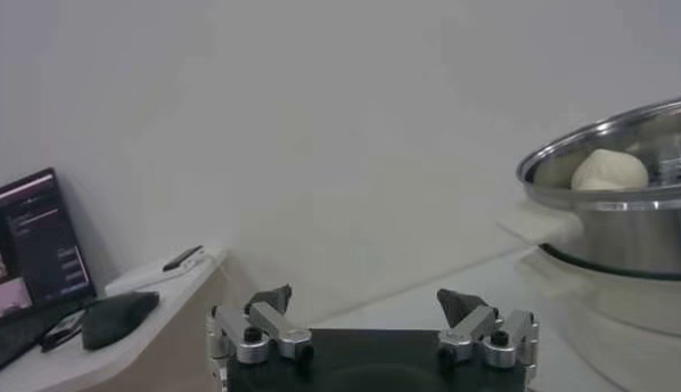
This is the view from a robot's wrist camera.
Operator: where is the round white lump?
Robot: it's in the pot on the right.
Operator: Is point (666, 365) farther from the camera than point (587, 67), or is it the other way around? Tell me briefly.
Robot: point (587, 67)
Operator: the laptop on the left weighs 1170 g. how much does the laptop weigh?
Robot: the laptop weighs 1170 g.
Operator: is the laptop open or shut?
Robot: the laptop is open.
Operator: Distance of the steamer at pixel (623, 219) from the lens? Answer in a sentence.
Robot: That's 27.9 centimetres.
Operator: Let me know the depth of point (152, 83). Answer in a sentence.
Robot: Its depth is about 65.7 centimetres.
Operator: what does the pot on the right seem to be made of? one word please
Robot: metal
